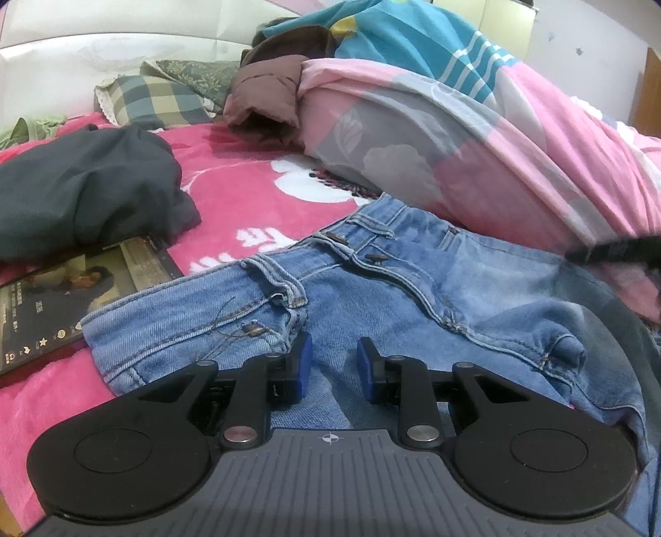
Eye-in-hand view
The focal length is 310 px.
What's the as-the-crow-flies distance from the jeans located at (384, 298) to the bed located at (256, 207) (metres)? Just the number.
0.173
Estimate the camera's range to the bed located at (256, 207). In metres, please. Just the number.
0.303
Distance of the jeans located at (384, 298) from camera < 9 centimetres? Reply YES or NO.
NO
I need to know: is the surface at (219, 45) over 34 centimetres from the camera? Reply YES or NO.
YES
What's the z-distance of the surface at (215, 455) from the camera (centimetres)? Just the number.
5.7
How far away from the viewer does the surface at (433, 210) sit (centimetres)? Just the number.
39.7
